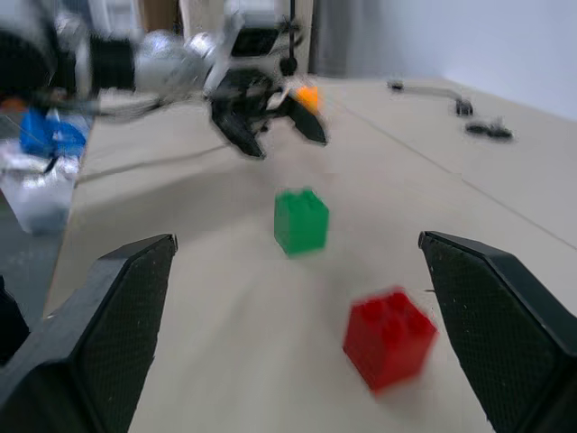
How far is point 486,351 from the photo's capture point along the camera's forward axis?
7.3cm

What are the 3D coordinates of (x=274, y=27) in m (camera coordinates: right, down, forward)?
(-0.008, -0.152, 0.288)

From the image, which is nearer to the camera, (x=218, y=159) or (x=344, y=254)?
(x=344, y=254)

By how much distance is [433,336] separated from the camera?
0.171m

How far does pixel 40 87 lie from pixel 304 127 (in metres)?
0.224

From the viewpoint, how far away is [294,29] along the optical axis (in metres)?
0.320

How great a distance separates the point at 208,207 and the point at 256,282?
0.109 metres

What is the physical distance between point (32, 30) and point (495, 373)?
0.330 meters

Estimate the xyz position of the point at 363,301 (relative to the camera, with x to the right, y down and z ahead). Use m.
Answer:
(0.041, 0.045, 0.184)

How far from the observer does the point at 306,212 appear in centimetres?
25.5

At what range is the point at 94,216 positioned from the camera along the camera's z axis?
30.8 centimetres

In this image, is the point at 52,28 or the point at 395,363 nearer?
the point at 395,363

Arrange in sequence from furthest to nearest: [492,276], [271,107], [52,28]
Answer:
[271,107] → [52,28] → [492,276]

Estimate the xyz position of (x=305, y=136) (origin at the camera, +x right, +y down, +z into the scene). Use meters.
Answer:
(0.021, -0.077, 0.356)

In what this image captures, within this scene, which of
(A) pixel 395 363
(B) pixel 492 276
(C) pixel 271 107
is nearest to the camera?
(B) pixel 492 276

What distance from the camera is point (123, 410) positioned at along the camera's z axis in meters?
0.068

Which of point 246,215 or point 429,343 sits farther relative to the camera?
point 246,215

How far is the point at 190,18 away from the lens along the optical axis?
1122 millimetres

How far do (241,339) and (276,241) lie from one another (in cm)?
9.9

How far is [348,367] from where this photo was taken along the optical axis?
0.197m

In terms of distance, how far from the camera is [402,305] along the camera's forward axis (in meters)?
0.183

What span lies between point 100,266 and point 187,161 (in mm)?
349

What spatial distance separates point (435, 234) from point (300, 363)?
0.132 metres
